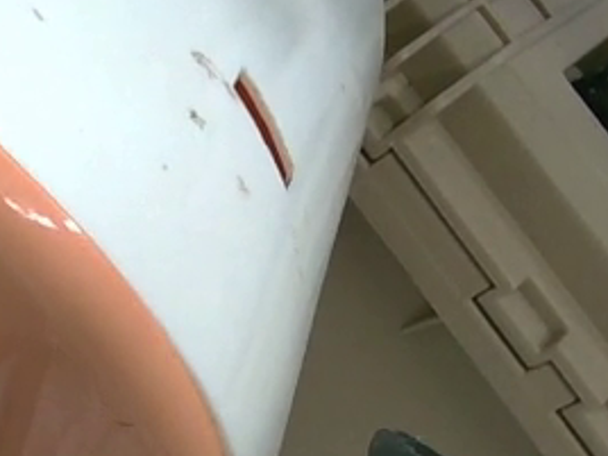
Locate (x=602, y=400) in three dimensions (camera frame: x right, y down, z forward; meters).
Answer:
(0.100, 0.059, 0.315)

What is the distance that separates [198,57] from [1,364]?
6.0 cm

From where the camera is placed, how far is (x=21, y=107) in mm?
108

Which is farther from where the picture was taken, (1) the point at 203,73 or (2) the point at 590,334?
(2) the point at 590,334

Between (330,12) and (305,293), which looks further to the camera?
(330,12)

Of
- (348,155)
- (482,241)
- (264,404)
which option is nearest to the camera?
(264,404)

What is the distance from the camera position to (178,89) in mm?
137

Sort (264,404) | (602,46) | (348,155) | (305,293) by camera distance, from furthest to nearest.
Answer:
1. (602,46)
2. (348,155)
3. (305,293)
4. (264,404)

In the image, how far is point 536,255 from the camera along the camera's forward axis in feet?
1.063

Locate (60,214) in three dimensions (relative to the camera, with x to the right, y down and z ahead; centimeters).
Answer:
(-3.0, -0.2, 10.6)

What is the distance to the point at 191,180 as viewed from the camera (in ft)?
0.434

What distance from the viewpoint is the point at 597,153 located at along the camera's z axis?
0.334m

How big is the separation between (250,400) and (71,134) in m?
0.049

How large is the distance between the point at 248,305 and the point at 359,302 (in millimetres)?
236

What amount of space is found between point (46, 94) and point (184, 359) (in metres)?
0.039

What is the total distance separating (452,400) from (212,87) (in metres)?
0.251

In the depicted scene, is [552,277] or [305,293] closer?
[305,293]

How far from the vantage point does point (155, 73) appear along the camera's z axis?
0.440 ft

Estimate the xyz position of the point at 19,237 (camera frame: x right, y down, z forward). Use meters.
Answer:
(-0.034, 0.001, 0.104)

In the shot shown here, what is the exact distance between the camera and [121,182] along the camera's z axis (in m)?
0.118

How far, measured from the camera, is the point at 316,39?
19.1 centimetres

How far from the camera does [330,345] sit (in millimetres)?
391

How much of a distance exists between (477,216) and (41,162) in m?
0.229
